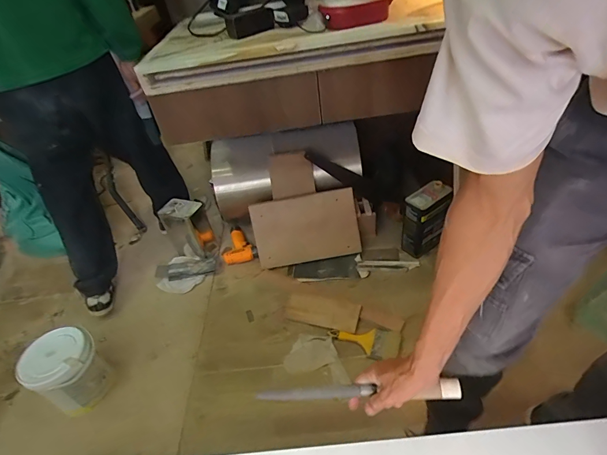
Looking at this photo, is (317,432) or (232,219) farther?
(232,219)

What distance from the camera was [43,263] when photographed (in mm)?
1502

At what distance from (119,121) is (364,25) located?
0.834 meters

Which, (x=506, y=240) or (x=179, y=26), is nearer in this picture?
(x=506, y=240)

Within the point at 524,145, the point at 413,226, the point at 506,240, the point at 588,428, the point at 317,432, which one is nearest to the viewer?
the point at 524,145

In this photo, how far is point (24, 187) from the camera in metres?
1.504

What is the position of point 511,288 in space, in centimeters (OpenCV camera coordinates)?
(29.6, 8.7, 49.7)

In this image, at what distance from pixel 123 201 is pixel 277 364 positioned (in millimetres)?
1172

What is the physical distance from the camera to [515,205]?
0.378 m

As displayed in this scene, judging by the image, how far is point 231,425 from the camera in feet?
3.204

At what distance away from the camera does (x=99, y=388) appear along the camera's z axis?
1052 mm

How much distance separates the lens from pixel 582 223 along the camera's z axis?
1.469 feet

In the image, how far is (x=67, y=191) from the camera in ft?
3.691

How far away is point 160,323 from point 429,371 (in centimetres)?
104.2

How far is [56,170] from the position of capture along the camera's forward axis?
1.073 metres

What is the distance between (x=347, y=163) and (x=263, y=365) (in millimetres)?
899

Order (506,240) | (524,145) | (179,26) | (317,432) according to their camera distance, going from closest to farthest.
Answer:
1. (524,145)
2. (506,240)
3. (317,432)
4. (179,26)

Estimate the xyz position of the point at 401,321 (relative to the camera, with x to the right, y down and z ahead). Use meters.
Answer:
(0.319, 0.307, 1.147)

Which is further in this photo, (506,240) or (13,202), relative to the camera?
(13,202)

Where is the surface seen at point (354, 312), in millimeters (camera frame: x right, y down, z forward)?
(174, 289, 1197)

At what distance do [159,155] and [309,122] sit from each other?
2.047 ft

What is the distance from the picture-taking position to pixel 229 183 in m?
1.480

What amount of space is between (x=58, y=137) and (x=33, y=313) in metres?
0.750
